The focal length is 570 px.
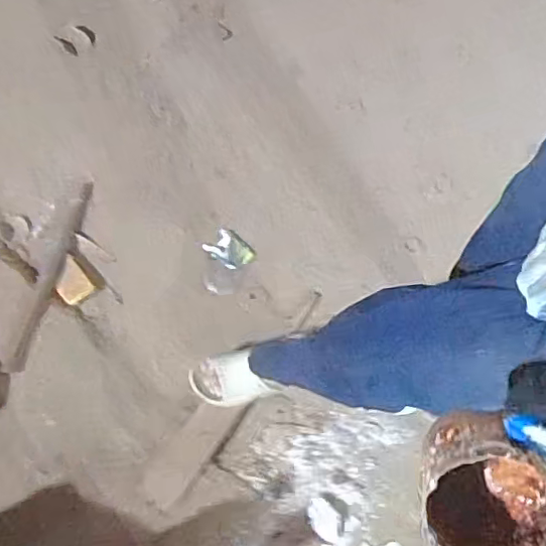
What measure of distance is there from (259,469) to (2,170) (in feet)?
2.716

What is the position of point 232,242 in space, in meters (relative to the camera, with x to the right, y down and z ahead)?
(-0.085, -0.064, 1.188)

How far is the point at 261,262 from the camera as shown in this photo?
119.3cm

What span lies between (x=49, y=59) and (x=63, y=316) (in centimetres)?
62.9

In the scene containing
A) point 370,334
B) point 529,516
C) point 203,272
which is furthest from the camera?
point 203,272

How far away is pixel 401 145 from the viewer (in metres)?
1.306

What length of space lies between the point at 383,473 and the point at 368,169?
2.127 feet

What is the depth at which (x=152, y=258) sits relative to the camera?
1183 millimetres

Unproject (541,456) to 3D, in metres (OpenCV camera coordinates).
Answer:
(0.162, 0.111, 0.345)

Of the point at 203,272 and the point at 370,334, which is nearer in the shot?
the point at 370,334

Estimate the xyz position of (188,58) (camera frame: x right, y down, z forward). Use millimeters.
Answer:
(-196, -498, 1324)

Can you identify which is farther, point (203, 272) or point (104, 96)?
point (104, 96)

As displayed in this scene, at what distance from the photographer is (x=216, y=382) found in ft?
3.362

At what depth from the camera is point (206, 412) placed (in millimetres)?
1087

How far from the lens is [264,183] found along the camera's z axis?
126.7 cm

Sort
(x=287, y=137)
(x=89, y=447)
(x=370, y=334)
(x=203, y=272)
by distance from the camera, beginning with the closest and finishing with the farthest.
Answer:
(x=370, y=334)
(x=89, y=447)
(x=203, y=272)
(x=287, y=137)

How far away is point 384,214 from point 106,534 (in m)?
0.827

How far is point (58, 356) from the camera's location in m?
1.087

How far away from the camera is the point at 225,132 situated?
1.294m

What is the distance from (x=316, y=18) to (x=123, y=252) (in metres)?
0.754

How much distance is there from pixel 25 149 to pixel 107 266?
0.338 m

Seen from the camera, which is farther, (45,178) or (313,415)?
(45,178)

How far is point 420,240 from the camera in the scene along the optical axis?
3.981ft
